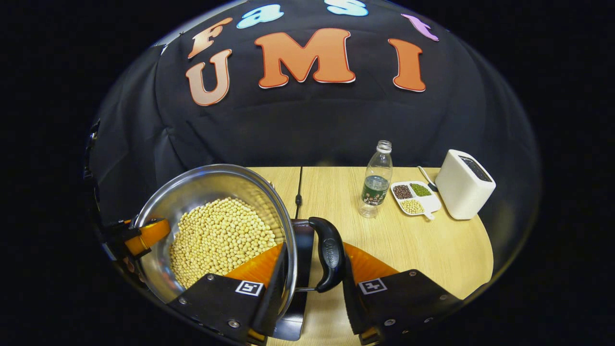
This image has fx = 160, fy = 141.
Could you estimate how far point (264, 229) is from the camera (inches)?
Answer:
Approximately 7in.
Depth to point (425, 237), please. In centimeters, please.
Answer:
Approximately 28cm.
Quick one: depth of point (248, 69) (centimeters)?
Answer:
Approximately 41cm.
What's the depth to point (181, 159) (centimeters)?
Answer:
Approximately 64cm.
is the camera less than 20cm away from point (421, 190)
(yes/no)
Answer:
No.
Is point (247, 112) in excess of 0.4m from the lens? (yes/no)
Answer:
Yes.
